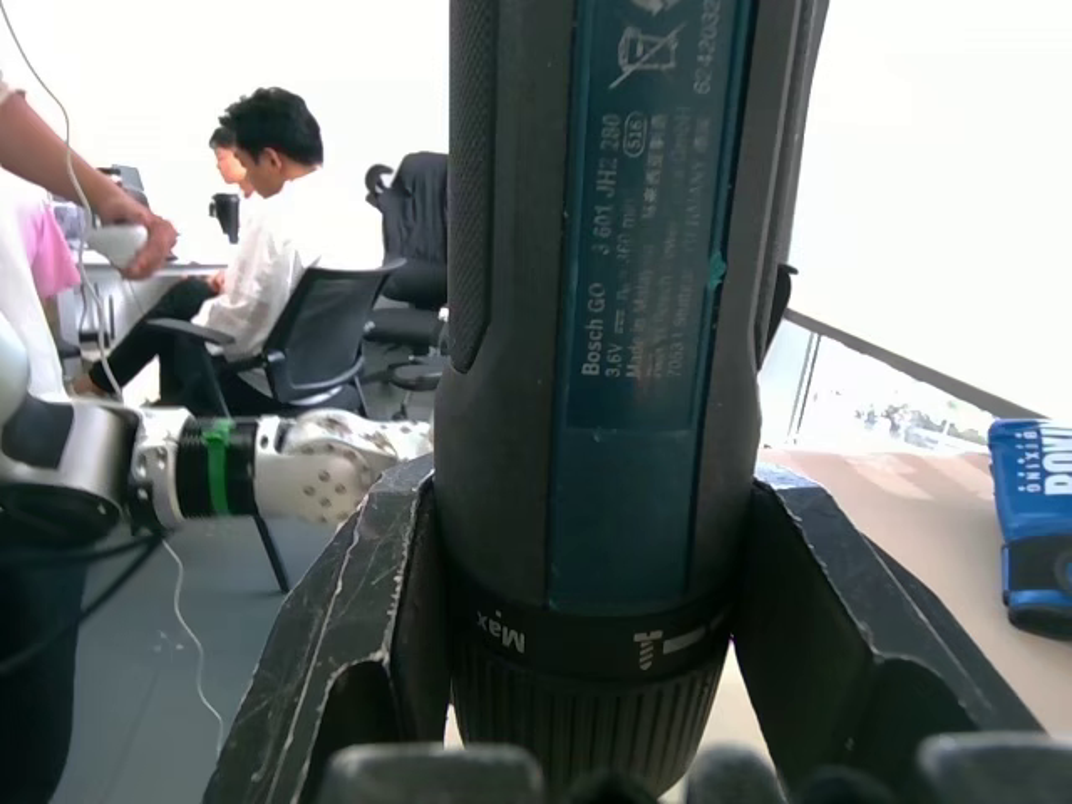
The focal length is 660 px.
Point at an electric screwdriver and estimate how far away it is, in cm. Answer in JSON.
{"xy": [627, 129], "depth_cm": 5.8}
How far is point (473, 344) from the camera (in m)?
0.07
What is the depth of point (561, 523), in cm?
6.8
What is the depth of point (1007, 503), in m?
0.58
